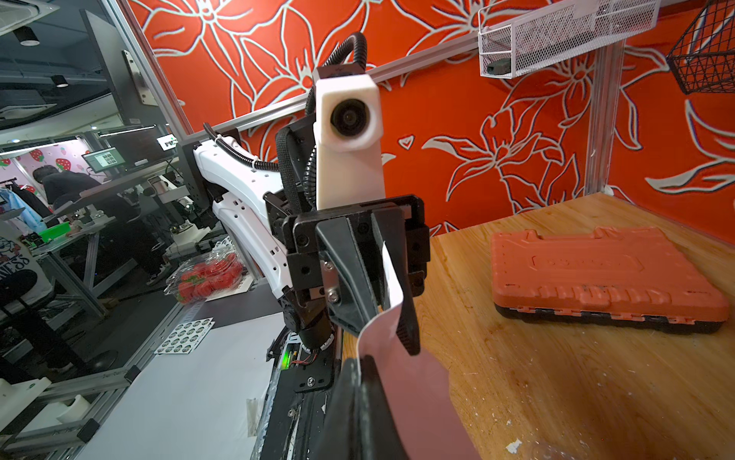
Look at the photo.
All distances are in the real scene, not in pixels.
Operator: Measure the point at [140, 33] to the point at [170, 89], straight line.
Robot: I get 112 mm.
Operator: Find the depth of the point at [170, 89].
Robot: Roughly 635 mm from the viewpoint.
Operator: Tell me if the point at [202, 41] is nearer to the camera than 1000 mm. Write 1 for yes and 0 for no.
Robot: 1
